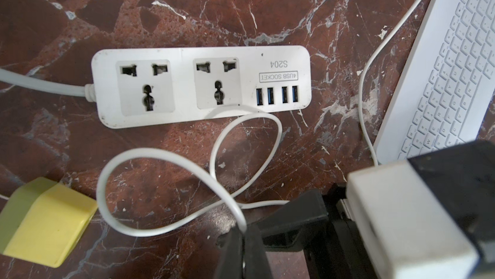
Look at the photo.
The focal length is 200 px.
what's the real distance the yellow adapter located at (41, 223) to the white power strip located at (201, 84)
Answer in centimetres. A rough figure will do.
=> approximately 14cm
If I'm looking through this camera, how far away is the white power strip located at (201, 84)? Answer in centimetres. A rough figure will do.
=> approximately 15cm
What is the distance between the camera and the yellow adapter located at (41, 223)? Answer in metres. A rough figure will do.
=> approximately 0.13m
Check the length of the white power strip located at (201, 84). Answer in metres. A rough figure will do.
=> approximately 0.16m
